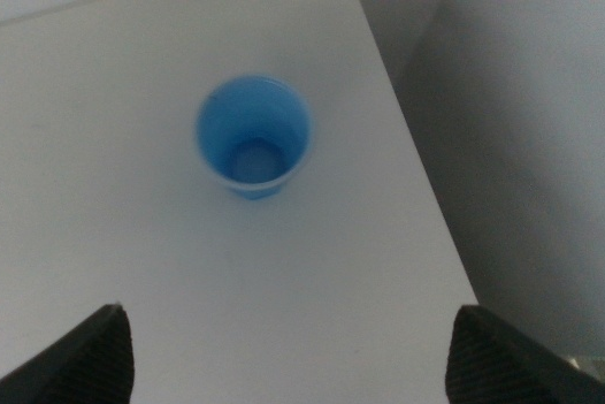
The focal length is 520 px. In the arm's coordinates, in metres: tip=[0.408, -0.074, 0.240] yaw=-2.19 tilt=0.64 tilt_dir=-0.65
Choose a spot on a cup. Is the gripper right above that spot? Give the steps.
Cup: at (253, 122)
Going straight down, the gripper lands at: (264, 360)
Offset right in the picture ≈ -0.008 m
Offset up in the picture ≈ 0.152 m
Picture right, in the arm's axes = (cos(yaw), sin(yaw)) = (cos(-2.19), sin(-2.19)) = (-0.580, -0.814)
Picture up, in the arm's axes = (-sin(yaw), cos(yaw)) = (0.814, -0.580)
Move = offset right * picture right + offset up * picture up = -0.008 * (-0.580, -0.814) + 0.152 * (0.814, -0.580) = (0.128, -0.082) m
New position = tip + move = (0.408, -0.074) + (0.128, -0.082) = (0.536, -0.156) m
Length of the move = sqrt(0.128^2 + (-0.082)^2) = 0.152 m
Lined up (within 0.02 m)? 0.152 >= 0.02, so no
